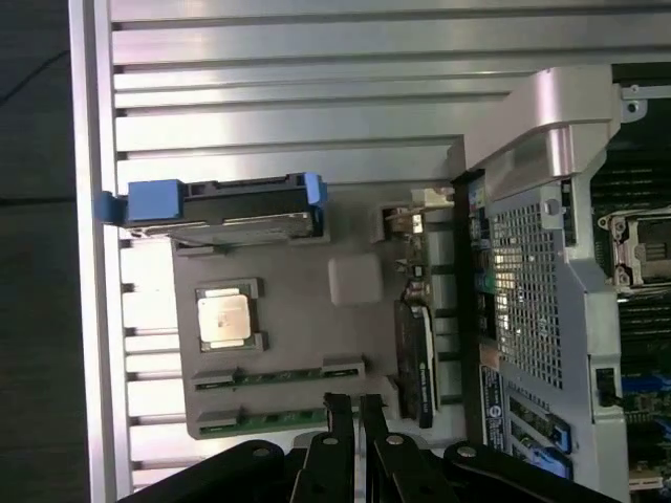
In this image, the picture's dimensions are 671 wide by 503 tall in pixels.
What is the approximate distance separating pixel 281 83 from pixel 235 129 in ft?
0.20

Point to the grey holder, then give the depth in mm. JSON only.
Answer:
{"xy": [304, 315], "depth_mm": 364}

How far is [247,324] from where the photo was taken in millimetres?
350

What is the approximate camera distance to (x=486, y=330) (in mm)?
344

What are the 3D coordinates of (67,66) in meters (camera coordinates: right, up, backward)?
(-0.794, 0.565, -1.213)

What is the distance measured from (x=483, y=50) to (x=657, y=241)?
0.23 m

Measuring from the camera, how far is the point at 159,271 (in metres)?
0.37

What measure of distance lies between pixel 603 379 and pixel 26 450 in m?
1.50

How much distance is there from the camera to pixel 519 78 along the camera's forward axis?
38.6cm

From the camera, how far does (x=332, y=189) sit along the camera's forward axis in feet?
1.24

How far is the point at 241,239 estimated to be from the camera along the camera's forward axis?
31.1 centimetres

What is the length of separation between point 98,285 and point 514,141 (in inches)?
14.02

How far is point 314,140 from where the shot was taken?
1.249ft

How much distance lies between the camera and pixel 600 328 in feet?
0.69

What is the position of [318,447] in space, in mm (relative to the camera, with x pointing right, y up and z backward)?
(-4, -47, -101)

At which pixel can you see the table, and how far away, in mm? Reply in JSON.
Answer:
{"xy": [263, 84], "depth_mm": 381}

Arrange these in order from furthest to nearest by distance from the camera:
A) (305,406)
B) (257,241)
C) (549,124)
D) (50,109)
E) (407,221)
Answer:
(50,109) → (305,406) → (257,241) → (407,221) → (549,124)

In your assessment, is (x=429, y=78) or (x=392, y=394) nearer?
(x=392, y=394)

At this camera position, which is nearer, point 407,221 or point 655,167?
point 407,221
